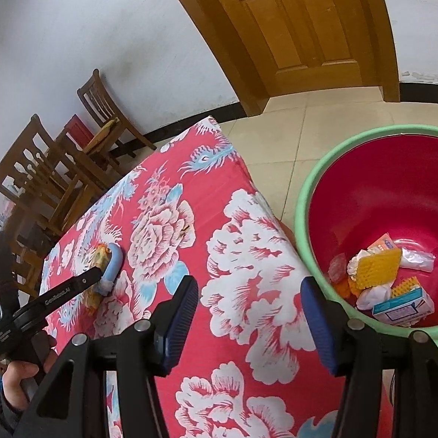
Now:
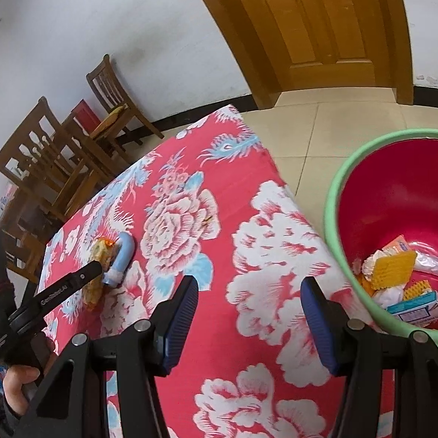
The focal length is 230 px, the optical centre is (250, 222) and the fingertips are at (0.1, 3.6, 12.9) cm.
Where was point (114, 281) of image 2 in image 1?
[105, 289]
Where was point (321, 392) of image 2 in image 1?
[287, 389]
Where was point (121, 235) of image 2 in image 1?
[111, 247]
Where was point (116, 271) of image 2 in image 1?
[106, 281]
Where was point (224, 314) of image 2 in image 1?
[198, 316]
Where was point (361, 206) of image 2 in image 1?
[339, 207]
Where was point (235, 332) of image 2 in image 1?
[208, 333]
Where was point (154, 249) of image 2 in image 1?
[139, 259]
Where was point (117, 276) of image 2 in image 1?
[107, 286]
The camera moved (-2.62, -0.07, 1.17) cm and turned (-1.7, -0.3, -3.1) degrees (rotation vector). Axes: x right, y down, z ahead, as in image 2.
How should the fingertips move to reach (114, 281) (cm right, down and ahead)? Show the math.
Match in image 1: (105, 289)
Lens distortion: too large to triangulate
Estimated depth: about 23.0 cm
Right of the camera: about -16.0 cm
Down from the camera: about 6.9 cm
Offset = (right, down, depth) - fingertips = (-16.0, 6.9, 23.0) - (0.1, 3.6, 12.9) = (-16.1, 3.3, 10.1) cm
Would the fingertips close on that exact spot? no
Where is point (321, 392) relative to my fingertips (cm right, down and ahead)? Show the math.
Match in image 1: (287, 389)
Lens distortion: too large to triangulate
Estimated depth: about 11.5 cm
Right of the camera: about 4.7 cm
Down from the camera: about 11.2 cm
Offset = (right, down, depth) - fingertips = (4.7, 11.2, 11.5) - (0.1, 3.6, 12.9) = (4.6, 7.6, -1.4) cm
Would the fingertips close on that exact spot? no
